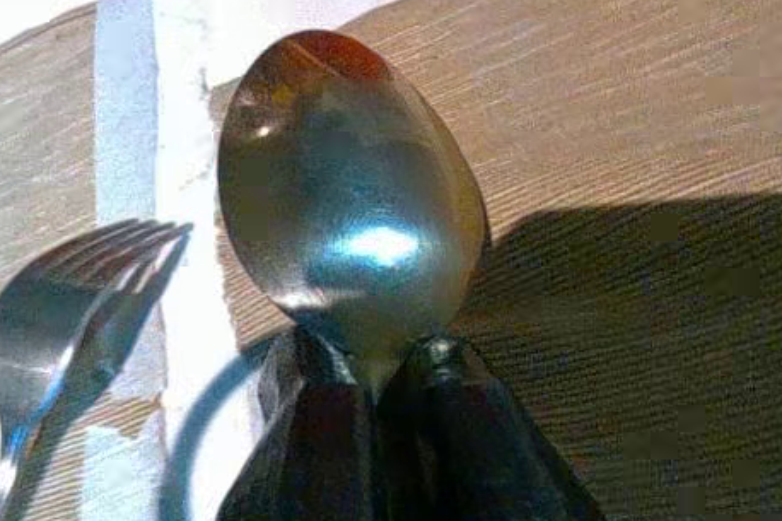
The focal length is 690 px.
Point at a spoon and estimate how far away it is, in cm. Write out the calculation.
Pixel: (350, 195)
Opposite edges: (238, 89), (459, 310)
Apparent span = sqrt((459 - 238)^2 + (310 - 89)^2) = 313 px
Actual span: about 4.8 cm
Depth = focal length * actual span / apparent span = 690 * 4.8 / 313 = 10.6 cm
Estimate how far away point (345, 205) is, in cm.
9.8
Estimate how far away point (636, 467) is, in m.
0.10
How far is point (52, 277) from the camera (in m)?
0.14
